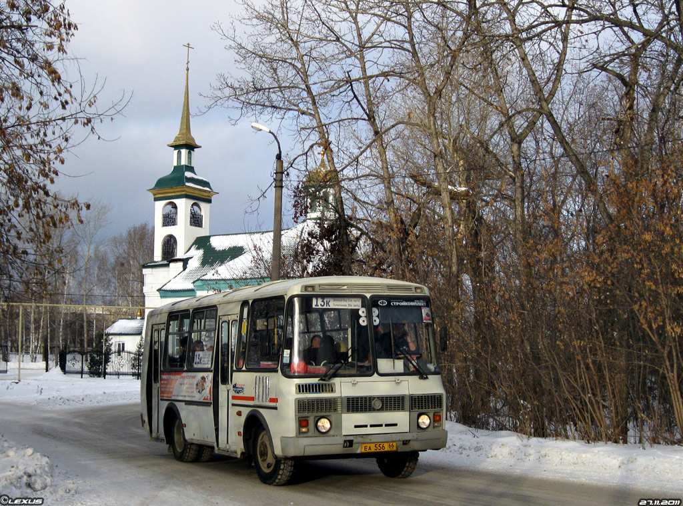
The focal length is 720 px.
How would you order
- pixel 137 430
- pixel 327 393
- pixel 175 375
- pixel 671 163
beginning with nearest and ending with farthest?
pixel 327 393 → pixel 671 163 → pixel 175 375 → pixel 137 430

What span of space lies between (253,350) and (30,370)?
56.6 meters

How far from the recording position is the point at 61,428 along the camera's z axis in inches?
749

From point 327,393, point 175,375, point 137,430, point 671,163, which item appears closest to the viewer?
point 327,393

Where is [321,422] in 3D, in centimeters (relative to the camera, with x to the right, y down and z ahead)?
(-26, 219, 931)

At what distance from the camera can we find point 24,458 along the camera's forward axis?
984 centimetres

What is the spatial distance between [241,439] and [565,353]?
6.19 m

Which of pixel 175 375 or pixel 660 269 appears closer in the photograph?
pixel 660 269

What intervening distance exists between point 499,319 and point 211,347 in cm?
580

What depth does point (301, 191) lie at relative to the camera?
22.4m

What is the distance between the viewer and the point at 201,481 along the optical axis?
10.5 metres

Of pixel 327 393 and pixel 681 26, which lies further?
pixel 681 26

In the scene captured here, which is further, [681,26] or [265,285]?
[681,26]

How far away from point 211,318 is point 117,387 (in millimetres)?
27650

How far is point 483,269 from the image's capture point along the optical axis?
15258 millimetres

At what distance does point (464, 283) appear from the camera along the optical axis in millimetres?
16344

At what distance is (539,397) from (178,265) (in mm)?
58203

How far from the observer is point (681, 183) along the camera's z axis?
1127cm

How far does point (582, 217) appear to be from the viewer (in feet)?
41.9

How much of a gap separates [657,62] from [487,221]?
589cm

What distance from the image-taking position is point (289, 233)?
2314 inches

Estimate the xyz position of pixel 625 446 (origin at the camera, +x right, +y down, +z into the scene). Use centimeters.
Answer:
(468, 319, 1186)

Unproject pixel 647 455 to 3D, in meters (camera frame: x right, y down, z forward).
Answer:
(4.57, 3.02, 10.71)
